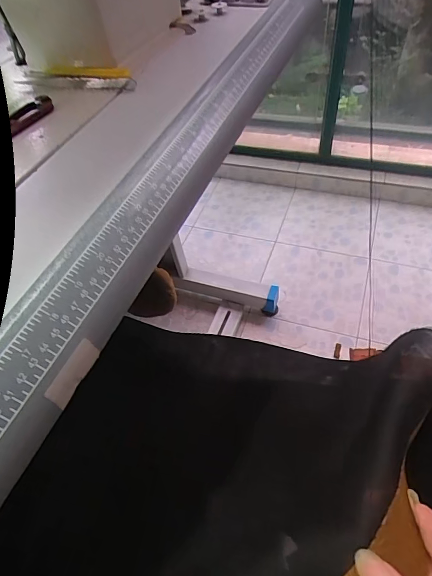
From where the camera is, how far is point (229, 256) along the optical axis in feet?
4.043

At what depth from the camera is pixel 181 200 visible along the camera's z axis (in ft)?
1.111

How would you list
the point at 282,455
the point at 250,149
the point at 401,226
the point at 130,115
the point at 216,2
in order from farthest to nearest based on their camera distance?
the point at 250,149 > the point at 401,226 > the point at 216,2 > the point at 130,115 > the point at 282,455

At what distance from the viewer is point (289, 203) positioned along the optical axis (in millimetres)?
1361

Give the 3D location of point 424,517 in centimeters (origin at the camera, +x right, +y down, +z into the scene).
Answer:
(11.4, 12.5, 21.1)

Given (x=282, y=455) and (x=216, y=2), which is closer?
(x=282, y=455)

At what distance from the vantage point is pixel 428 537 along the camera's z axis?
0.676ft

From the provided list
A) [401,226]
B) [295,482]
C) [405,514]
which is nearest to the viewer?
[405,514]

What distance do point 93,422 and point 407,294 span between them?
967mm

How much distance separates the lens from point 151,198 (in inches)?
11.51

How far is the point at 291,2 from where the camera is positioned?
52.3 centimetres

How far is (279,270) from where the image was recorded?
1.144m

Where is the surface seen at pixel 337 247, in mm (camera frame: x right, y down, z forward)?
(376, -126, 1194)

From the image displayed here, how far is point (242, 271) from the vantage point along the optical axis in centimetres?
119.0

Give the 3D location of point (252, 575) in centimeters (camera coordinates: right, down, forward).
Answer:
(2.1, 16.3, 22.0)

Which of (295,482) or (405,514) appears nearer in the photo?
(405,514)

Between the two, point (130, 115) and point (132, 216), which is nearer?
point (132, 216)

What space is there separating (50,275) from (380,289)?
39.35 inches

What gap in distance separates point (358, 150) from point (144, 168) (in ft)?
4.140

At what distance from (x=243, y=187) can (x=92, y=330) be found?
1254 millimetres

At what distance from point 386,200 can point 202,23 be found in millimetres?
981

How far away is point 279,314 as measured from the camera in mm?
1057

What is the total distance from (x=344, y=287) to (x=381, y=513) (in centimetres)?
93.5
